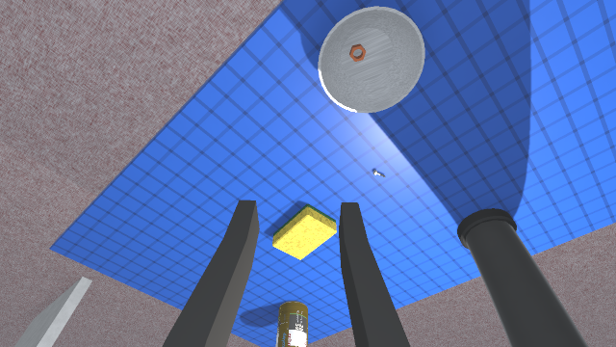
How far away does the can at pixel (293, 325) sit from the point where this was shot? Answer in centimetres. Round it.
Answer: 65 cm.
Which object, pixel (143, 121) or the bowl at pixel (380, 62), has more distance to the camera?
Answer: Pixel (143, 121).
How much distance separates the camera from the nut at pixel (357, 57)? Answer in centimetres. Round it.
Answer: 36 cm.
Where along the depth axis is the sponge at pixel (304, 232), counting from the camera? Answer in centimetres. Round it.
Answer: 52 cm.
